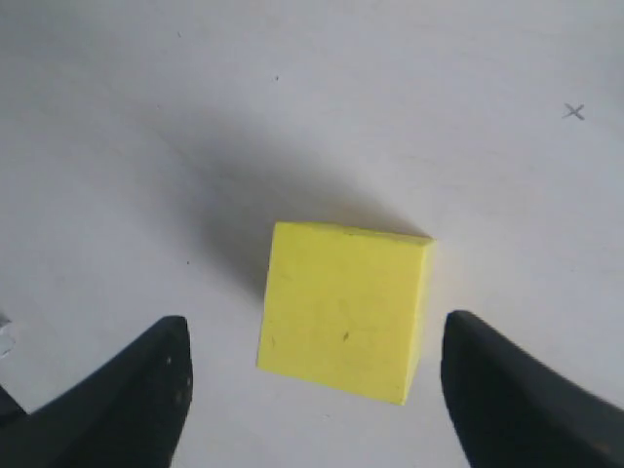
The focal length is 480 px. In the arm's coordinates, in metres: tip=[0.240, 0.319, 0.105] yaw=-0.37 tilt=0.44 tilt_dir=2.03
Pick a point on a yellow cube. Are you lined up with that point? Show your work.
Yellow cube: at (347, 287)
Spot straight below the gripper: (367, 295)
Offset right in the image ≈ -0.008 m
Offset up in the image ≈ 0.002 m
Image right, in the arm's axes = (cos(yaw), sin(yaw)) = (cos(-0.37), sin(-0.37)) = (0.932, -0.362)
Image up, in the arm's axes = (-sin(yaw), cos(yaw)) = (0.362, 0.932)
Move = offset right * image right + offset up * image up = -0.008 * (0.932, -0.362) + 0.002 * (0.362, 0.932) = (-0.007, 0.005) m
Goal = tip + move = (0.240, 0.319) + (-0.007, 0.005) = (0.233, 0.324) m
Distance to move = sqrt((-0.007)^2 + 0.005^2) = 0.009 m
Lined up (within 0.02 m)? 0.009 < 0.02, so yes
